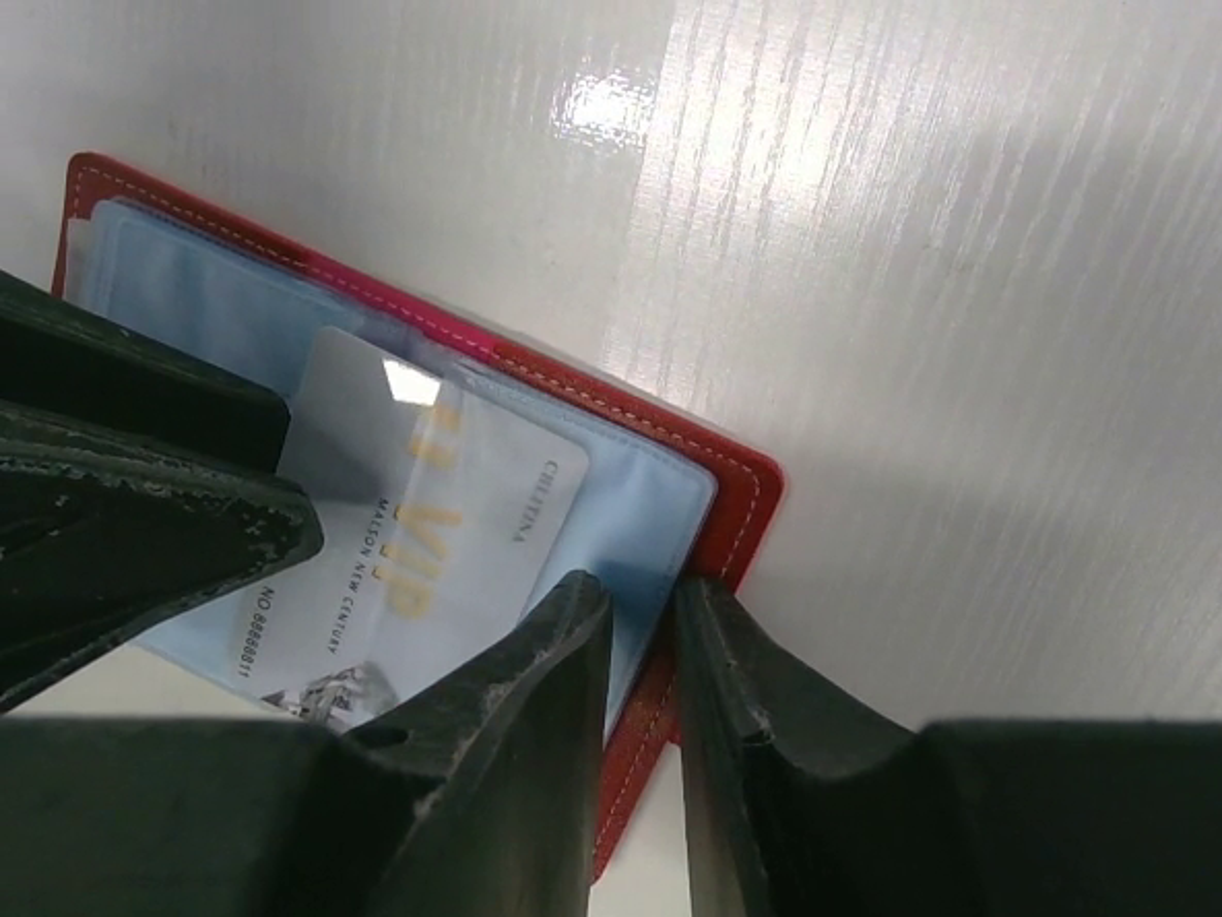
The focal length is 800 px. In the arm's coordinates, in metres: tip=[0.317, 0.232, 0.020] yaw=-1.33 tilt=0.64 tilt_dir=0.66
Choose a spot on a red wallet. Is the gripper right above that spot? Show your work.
Red wallet: pixel (750, 480)
Spot straight below the gripper: (647, 593)
Gap right in the picture ~ 0.018 m
Gap up in the picture ~ 0.021 m
Picture right, in the arm's axes = (cos(yaw), sin(yaw)) = (cos(-1.33), sin(-1.33)) = (0.238, -0.971)
Picture up, in the arm's axes = (-sin(yaw), cos(yaw)) = (0.971, 0.238)
Move = gap right * picture right + gap up * picture up = 0.018 * (0.238, -0.971) + 0.021 * (0.971, 0.238) = (0.025, -0.012) m
Goal = tip + move = (0.317, 0.232) + (0.025, -0.012) = (0.342, 0.220) m
Length of the move = sqrt(0.025**2 + (-0.012)**2) = 0.028 m
Lined up (within 0.02 m)? 0.028 >= 0.02, so no
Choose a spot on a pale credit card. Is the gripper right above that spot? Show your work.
Pale credit card: pixel (442, 494)
Spot straight below the gripper: (647, 593)
Gap right in the picture ~ -0.040 m
Gap up in the picture ~ 0.016 m
Picture right, in the arm's axes = (cos(yaw), sin(yaw)) = (cos(-1.33), sin(-1.33)) = (0.238, -0.971)
Picture up, in the arm's axes = (-sin(yaw), cos(yaw)) = (0.971, 0.238)
Move = gap right * picture right + gap up * picture up = -0.040 * (0.238, -0.971) + 0.016 * (0.971, 0.238) = (0.006, 0.043) m
Goal = tip + move = (0.317, 0.232) + (0.006, 0.043) = (0.323, 0.275) m
Length of the move = sqrt(0.006**2 + 0.043**2) = 0.043 m
Lined up (within 0.02 m)? 0.043 >= 0.02, so no
